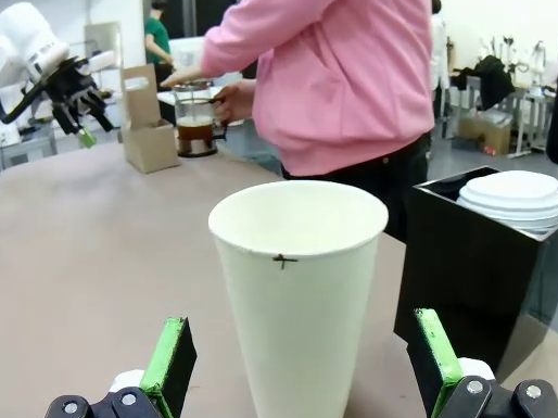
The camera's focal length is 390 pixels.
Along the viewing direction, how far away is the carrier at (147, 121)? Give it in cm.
Roughly 84.8 cm.
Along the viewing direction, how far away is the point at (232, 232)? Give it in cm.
Roughly 20.7 cm.
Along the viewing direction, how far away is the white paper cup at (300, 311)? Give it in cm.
Roughly 17.2 cm.
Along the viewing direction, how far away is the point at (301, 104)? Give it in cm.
Roughly 65.4 cm.
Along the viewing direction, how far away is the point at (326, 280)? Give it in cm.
Roughly 16.7 cm.
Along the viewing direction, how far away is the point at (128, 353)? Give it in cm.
Roughly 32.1 cm.
